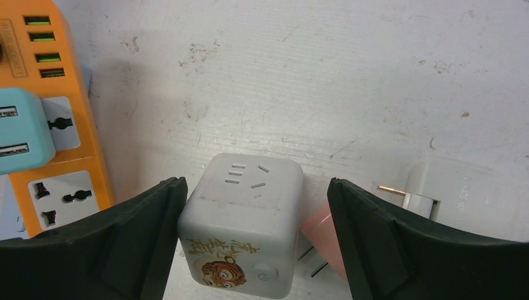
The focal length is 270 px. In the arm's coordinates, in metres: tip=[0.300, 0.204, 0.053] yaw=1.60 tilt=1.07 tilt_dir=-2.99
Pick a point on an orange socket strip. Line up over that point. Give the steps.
Orange socket strip: at (32, 19)
Where the gripper would land: (256, 182)
Error right in the picture ≈ -0.132 m
Error up in the picture ≈ 0.098 m
Picture right, in the arm's axes = (cos(yaw), sin(yaw)) = (cos(1.60), sin(1.60)) = (-0.029, 1.000)
Picture up, in the arm's axes = (-sin(yaw), cos(yaw)) = (-1.000, -0.029)
Move = error right · picture right + error up · picture up = -0.132 · (-0.029, 1.000) + 0.098 · (-1.000, -0.029) = (-0.094, -0.135) m
Target = tip + move = (0.300, 0.204) + (-0.094, -0.135) = (0.206, 0.069) m
Distance to move = √((-0.094)² + (-0.135)²) = 0.165 m
Already lined up (within 0.02 m)? 0.165 ≥ 0.02, so no
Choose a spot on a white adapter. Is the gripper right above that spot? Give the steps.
White adapter: at (239, 217)
Where the gripper would land: (256, 182)
Error right in the picture ≈ -0.002 m
Error up in the picture ≈ -0.017 m
Picture right, in the arm's axes = (cos(yaw), sin(yaw)) = (cos(1.60), sin(1.60)) = (-0.029, 1.000)
Picture up, in the arm's axes = (-sin(yaw), cos(yaw)) = (-1.000, -0.029)
Move = error right · picture right + error up · picture up = -0.002 · (-0.029, 1.000) + (-0.017) · (-1.000, -0.029) = (0.017, -0.002) m
Target = tip + move = (0.300, 0.204) + (0.017, -0.002) = (0.317, 0.202) m
Distance to move = √(0.017² + (-0.002)²) = 0.017 m
Lined up (within 0.02 m)? 0.017 < 0.02, so yes
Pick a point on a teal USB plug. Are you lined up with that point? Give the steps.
Teal USB plug: at (26, 142)
Where the gripper would land: (256, 182)
Error right in the picture ≈ -0.107 m
Error up in the picture ≈ 0.018 m
Picture right, in the arm's axes = (cos(yaw), sin(yaw)) = (cos(1.60), sin(1.60)) = (-0.029, 1.000)
Picture up, in the arm's axes = (-sin(yaw), cos(yaw)) = (-1.000, -0.029)
Move = error right · picture right + error up · picture up = -0.107 · (-0.029, 1.000) + 0.018 · (-1.000, -0.029) = (-0.015, -0.108) m
Target = tip + move = (0.300, 0.204) + (-0.015, -0.108) = (0.285, 0.096) m
Distance to move = √((-0.015)² + (-0.108)²) = 0.109 m
Lined up (within 0.02 m)? 0.109 ≥ 0.02, so no
